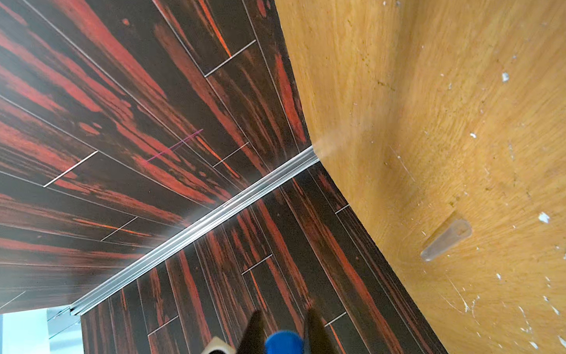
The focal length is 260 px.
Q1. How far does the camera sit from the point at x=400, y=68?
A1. In camera coordinates, the point at x=400, y=68 has a depth of 198 millimetres.

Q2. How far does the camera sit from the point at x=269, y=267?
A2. In camera coordinates, the point at x=269, y=267 has a depth of 801 millimetres.

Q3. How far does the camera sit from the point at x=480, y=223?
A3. In camera coordinates, the point at x=480, y=223 has a depth of 211 millimetres.

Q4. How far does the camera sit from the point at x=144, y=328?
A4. In camera coordinates, the point at x=144, y=328 has a depth of 837 millimetres.

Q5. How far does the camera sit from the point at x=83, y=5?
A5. In camera coordinates, the point at x=83, y=5 has a depth of 297 millimetres.

